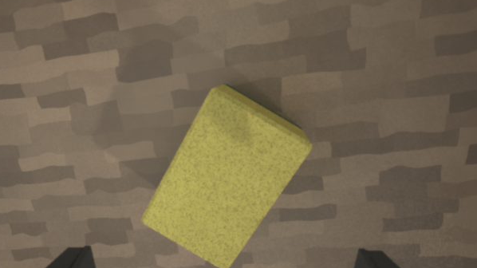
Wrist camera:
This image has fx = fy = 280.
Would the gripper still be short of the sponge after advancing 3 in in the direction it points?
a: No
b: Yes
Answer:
a
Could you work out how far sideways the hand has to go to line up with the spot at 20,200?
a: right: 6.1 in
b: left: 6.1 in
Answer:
b
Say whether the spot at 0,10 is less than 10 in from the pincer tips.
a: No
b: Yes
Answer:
b
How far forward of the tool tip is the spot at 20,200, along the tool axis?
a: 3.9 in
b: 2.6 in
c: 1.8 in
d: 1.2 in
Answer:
a
